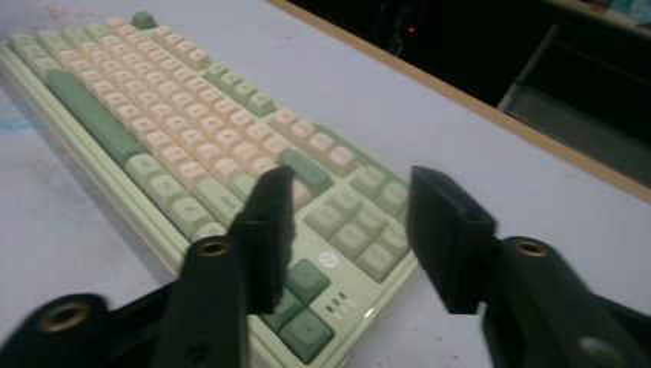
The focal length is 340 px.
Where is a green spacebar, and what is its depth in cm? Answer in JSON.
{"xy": [118, 143], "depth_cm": 21.0}
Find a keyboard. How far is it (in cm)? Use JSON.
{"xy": [172, 129], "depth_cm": 22.9}
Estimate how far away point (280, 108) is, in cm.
27.5
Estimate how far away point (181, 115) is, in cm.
24.9
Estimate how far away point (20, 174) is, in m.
0.211
